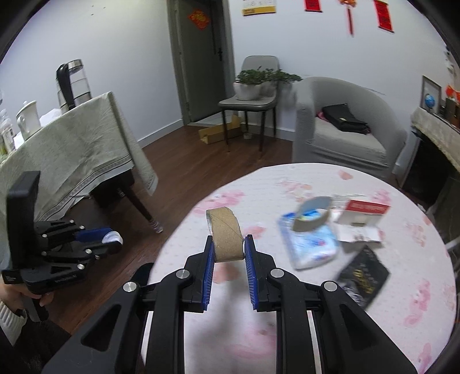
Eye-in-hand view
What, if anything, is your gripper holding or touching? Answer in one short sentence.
My gripper is holding a tan, elongated object at its fingertips.
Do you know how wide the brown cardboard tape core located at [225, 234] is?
1.9 centimeters.
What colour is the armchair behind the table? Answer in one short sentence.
The armchair is grey.
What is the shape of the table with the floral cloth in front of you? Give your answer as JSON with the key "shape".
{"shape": "round"}
